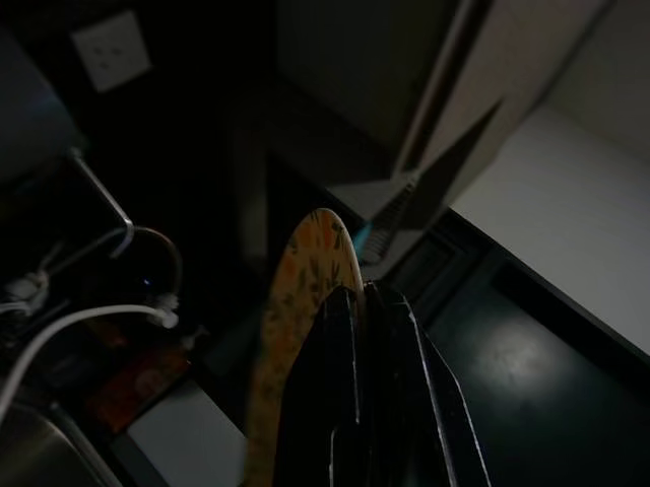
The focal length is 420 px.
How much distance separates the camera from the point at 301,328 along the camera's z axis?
183 millimetres

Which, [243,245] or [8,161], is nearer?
[8,161]

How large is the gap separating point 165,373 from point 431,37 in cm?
80.6

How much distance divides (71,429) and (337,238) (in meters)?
0.810

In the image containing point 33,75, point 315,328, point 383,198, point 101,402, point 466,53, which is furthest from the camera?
point 101,402

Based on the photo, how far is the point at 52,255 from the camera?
59.4 cm

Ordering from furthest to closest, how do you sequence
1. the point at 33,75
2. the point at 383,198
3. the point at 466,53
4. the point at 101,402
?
the point at 101,402
the point at 383,198
the point at 466,53
the point at 33,75

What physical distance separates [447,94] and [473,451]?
0.572 metres

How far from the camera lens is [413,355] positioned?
0.076m

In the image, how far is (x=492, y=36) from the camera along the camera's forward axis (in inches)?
21.42

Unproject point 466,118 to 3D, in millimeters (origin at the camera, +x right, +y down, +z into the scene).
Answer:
(235, -207, 720)

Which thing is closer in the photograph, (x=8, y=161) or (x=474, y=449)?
(x=474, y=449)

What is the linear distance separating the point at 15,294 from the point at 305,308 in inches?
22.39

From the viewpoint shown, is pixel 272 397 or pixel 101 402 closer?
pixel 272 397

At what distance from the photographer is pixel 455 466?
0.065m

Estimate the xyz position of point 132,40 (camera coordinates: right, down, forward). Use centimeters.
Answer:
(-25.1, -24.7, 51.7)

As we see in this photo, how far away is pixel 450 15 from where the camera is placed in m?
0.461

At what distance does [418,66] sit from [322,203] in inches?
10.36

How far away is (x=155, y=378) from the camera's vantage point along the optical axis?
0.866 meters

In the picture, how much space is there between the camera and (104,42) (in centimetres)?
49.3

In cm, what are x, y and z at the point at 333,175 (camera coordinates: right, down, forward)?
(0.3, -10.0, 66.1)

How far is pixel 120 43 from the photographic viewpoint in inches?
19.99

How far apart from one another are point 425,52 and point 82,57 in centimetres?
41.2
